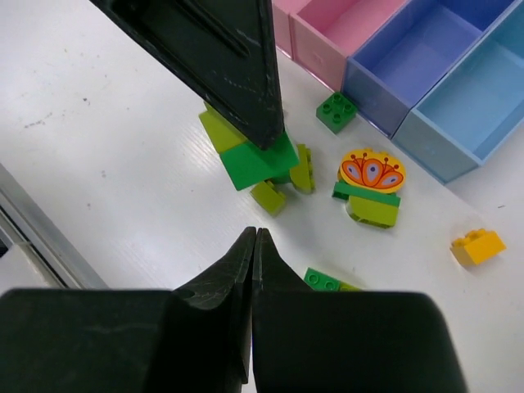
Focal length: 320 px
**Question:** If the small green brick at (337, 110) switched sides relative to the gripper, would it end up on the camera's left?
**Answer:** Yes

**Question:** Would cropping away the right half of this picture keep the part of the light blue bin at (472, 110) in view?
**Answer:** No

